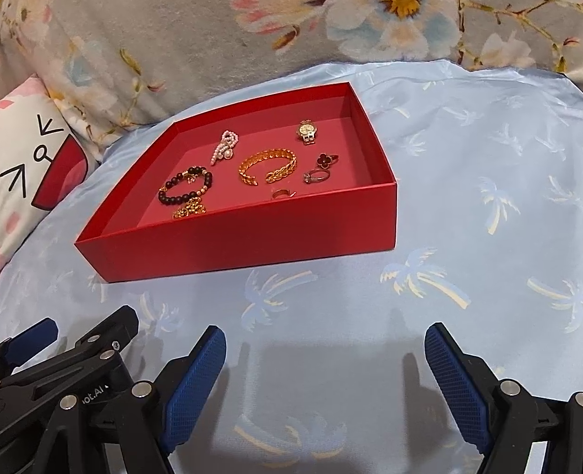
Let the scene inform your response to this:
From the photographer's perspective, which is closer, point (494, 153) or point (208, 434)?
point (208, 434)

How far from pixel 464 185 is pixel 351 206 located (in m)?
0.118

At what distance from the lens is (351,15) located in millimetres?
352

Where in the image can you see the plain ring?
[283,192]

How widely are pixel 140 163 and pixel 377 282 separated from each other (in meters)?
0.276

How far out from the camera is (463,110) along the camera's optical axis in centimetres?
28.4

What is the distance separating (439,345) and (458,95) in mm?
357

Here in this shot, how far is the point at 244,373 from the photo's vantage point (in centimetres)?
13.7

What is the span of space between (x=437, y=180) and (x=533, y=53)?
1.427ft

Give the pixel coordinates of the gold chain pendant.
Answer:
(189, 211)

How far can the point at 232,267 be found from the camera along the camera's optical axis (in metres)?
0.193

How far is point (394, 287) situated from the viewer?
0.508 feet

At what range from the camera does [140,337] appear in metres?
0.168

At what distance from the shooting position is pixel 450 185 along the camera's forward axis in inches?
8.08

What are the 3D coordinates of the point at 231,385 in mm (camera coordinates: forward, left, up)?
(133, 33, -75)

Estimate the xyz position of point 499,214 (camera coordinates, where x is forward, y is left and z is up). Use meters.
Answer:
(0.171, -0.150, 0.019)

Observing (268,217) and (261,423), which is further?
(268,217)

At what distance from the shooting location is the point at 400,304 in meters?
0.145
